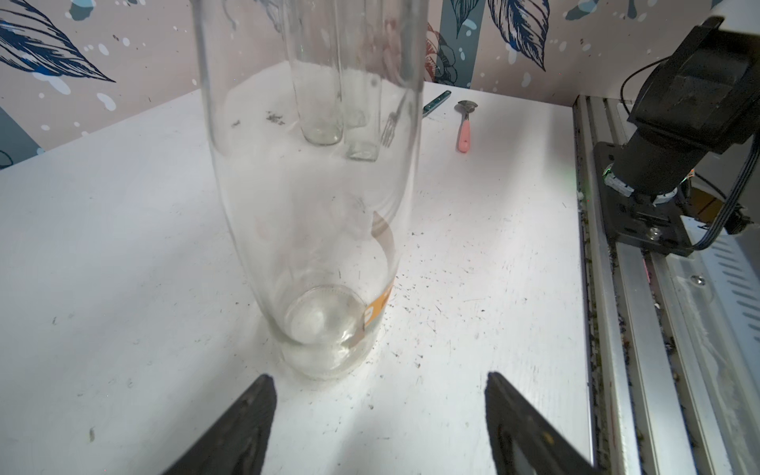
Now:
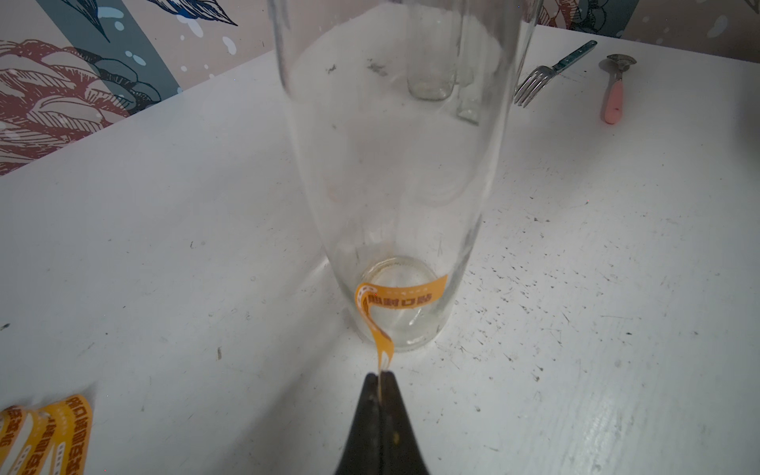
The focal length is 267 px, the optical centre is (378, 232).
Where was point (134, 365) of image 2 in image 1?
out of view
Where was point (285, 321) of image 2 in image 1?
[176, 377]
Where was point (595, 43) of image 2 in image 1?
[450, 92]
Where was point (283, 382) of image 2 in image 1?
[174, 443]
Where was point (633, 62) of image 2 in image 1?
[475, 106]
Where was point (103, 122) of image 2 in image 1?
out of view
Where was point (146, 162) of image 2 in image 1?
out of view
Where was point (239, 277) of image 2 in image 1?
[119, 343]
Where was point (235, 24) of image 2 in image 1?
[112, 80]
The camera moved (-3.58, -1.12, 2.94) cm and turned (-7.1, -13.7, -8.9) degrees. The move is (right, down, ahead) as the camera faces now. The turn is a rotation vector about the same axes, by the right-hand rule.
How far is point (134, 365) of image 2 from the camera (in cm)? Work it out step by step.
In image 1: out of view, so can't triangulate
Depth: about 19.2 cm
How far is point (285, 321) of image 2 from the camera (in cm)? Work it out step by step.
In image 1: (176, 377)
Lens distortion: small, but non-square pixels can throw off triangulation
Depth: about 20.2 cm
